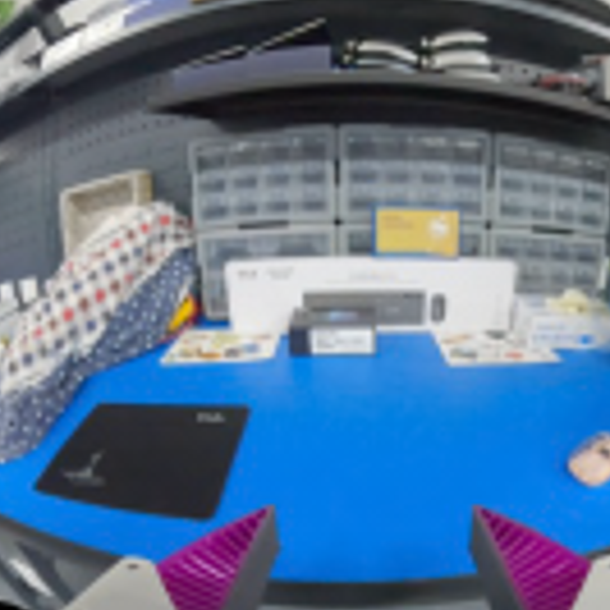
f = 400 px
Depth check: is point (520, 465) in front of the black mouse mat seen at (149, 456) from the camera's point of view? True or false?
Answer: true
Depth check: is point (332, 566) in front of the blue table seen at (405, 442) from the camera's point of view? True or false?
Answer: true
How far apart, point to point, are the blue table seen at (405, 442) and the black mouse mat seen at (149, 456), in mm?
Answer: 309
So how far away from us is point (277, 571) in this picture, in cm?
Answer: 28.1
